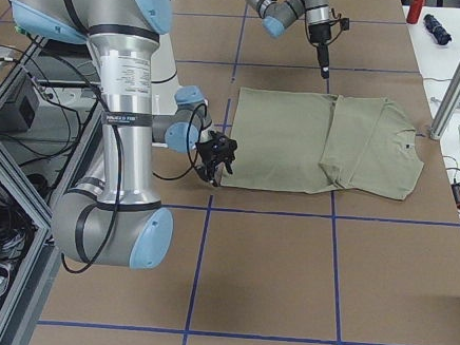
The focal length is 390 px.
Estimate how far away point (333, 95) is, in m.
1.572
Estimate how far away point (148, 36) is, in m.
0.647
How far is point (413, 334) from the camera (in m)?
1.018
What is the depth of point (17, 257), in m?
1.960
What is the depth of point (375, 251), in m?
1.165
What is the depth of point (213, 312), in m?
1.051
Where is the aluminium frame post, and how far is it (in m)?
(436, 126), 1.384 m
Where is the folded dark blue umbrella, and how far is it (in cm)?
(441, 35), 196.8 cm
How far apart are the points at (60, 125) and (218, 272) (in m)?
1.959
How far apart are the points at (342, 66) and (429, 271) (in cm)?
101.6
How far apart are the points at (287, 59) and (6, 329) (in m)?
1.789
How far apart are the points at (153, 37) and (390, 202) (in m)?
0.896
